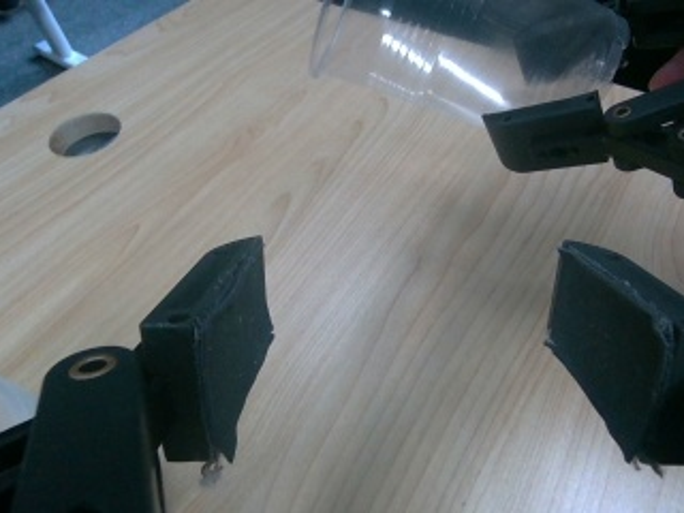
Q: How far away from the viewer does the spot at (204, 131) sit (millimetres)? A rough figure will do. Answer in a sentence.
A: I'd estimate 338 mm.
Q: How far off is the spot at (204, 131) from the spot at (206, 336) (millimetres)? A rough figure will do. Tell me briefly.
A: 294 mm or so.
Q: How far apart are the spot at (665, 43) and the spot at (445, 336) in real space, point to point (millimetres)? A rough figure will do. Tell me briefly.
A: 151 mm or so.
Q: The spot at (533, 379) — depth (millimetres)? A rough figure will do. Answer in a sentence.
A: It's about 209 mm away.
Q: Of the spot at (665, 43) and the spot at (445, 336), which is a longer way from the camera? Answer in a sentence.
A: The spot at (445, 336) is the more distant one.
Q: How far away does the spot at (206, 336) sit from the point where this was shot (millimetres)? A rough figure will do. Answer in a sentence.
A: I'd estimate 72 mm.
